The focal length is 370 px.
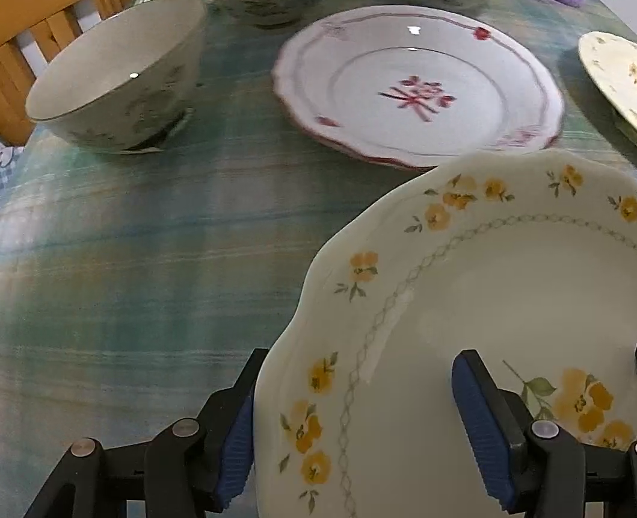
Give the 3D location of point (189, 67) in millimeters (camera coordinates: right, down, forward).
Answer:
(-73, -102, 174)

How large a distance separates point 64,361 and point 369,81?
0.820ft

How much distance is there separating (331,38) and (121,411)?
25.6cm

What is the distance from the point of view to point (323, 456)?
0.096 metres

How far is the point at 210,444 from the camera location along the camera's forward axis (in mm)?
72

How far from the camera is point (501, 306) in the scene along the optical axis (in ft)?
0.403

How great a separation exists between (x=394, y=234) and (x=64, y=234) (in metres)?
0.206

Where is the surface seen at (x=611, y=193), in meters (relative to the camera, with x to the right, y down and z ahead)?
(0.120, -0.028, 0.116)

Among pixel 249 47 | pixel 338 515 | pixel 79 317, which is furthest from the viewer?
pixel 249 47

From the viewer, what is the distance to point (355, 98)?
21.6 centimetres

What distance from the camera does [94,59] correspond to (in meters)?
0.198

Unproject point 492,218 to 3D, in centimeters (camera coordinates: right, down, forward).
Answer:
(6.5, -1.5, 12.7)

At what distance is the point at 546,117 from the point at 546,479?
0.189 metres

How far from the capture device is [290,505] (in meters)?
0.083

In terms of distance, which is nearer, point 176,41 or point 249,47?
point 176,41

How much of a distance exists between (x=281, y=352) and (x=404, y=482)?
5.8 centimetres

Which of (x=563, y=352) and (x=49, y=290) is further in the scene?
(x=49, y=290)

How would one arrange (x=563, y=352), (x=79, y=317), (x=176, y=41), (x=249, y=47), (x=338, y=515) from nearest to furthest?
(x=338, y=515)
(x=563, y=352)
(x=79, y=317)
(x=176, y=41)
(x=249, y=47)

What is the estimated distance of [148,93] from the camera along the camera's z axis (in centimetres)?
16.0

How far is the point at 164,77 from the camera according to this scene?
0.524 ft

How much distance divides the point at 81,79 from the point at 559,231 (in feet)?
0.962

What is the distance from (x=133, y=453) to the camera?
0.070 meters

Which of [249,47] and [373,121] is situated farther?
[249,47]
